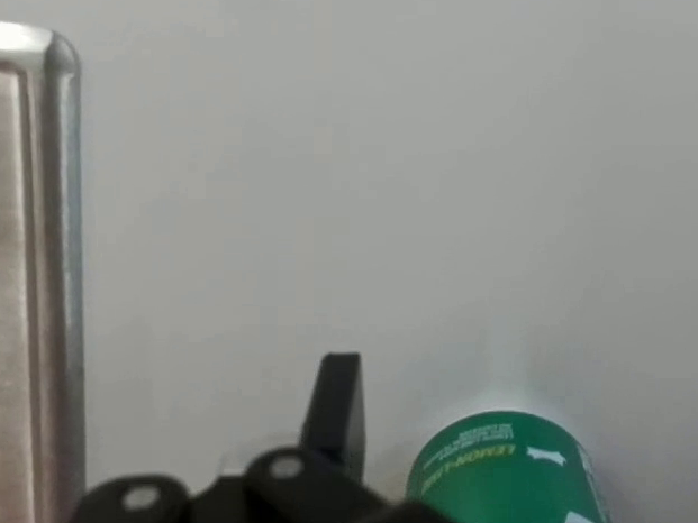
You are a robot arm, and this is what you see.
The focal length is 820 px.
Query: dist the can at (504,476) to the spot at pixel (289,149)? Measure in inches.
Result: around 3.9 inches
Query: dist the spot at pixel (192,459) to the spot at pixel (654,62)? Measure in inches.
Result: around 6.7 inches
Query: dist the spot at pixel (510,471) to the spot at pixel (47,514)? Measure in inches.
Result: around 5.7 inches
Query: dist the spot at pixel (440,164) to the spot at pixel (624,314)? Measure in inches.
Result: around 2.6 inches
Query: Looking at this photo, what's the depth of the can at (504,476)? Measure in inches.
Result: around 7.8 inches
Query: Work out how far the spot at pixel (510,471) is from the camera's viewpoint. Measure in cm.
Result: around 20.0 centimetres
